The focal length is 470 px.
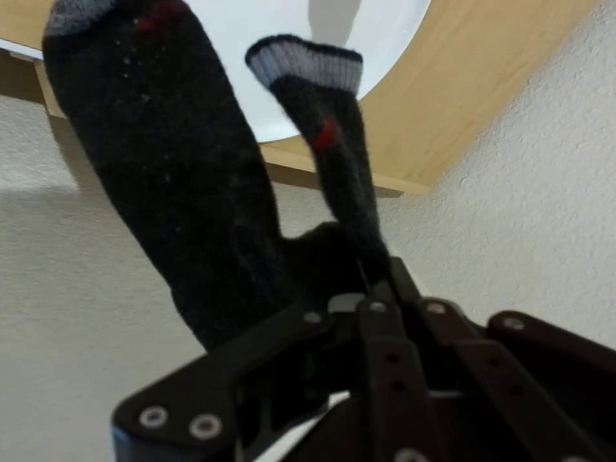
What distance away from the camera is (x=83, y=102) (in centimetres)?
15.9

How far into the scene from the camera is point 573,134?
0.600 meters

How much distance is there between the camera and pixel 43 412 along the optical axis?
0.668 m

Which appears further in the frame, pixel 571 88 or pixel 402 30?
pixel 571 88

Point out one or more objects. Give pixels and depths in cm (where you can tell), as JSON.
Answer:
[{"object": "white plate", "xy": [385, 36], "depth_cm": 45.4}, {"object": "black sock", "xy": [165, 147]}]

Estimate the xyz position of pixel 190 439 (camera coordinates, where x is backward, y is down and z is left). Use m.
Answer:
(-0.083, 0.037, 0.021)

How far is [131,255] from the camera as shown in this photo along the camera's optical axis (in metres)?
0.568

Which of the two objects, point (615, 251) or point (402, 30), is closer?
point (402, 30)

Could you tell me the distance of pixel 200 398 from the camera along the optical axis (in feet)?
0.293

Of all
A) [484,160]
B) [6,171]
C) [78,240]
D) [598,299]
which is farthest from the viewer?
[484,160]

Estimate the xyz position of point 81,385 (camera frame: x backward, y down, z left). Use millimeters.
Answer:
(-669, 222, 326)

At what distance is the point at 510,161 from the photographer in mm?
652

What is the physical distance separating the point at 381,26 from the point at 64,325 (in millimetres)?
504

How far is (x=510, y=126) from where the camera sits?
649 millimetres

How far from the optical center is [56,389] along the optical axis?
65.1 cm

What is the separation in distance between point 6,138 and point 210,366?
441 millimetres

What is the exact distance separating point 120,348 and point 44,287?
16.5 centimetres

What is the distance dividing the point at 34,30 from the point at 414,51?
0.349m
